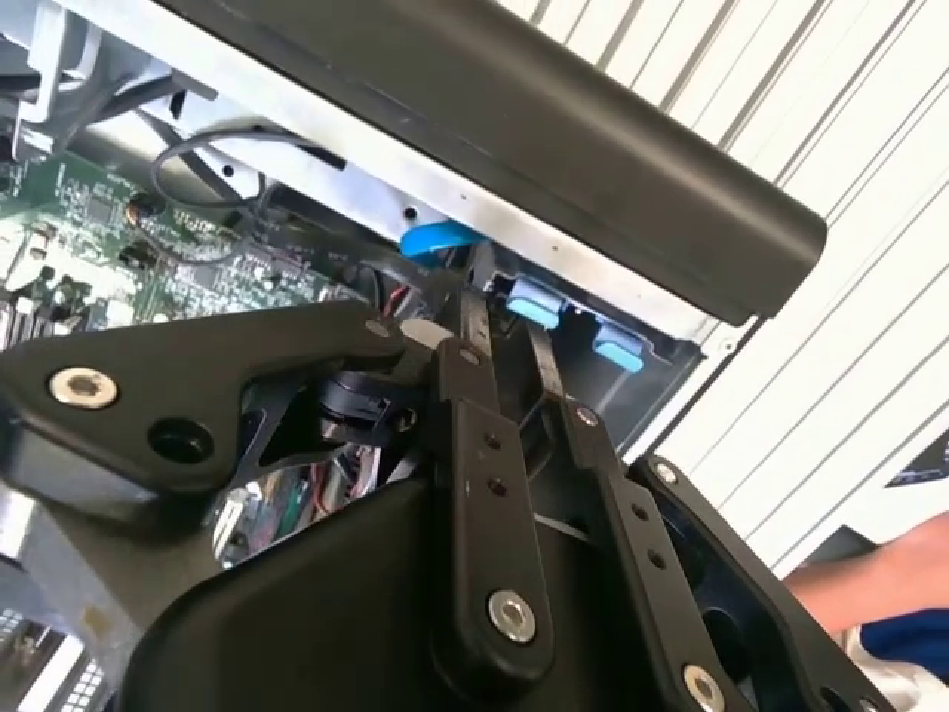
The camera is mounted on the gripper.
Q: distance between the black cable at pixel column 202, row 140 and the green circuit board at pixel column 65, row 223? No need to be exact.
Approximately 152mm

